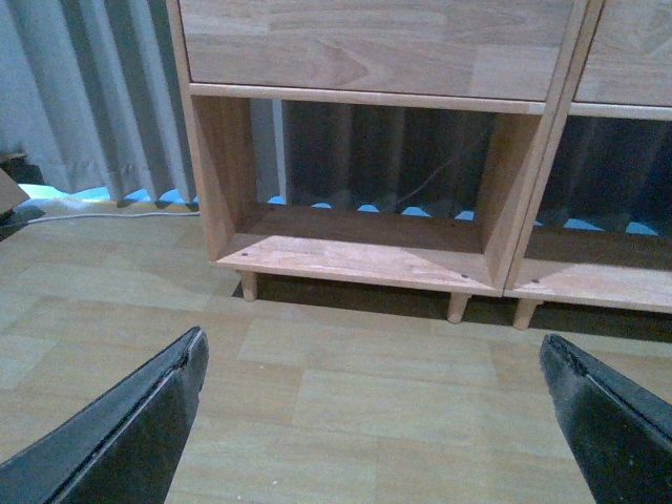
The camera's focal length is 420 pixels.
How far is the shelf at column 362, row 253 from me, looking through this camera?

88 cm

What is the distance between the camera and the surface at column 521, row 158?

69 cm

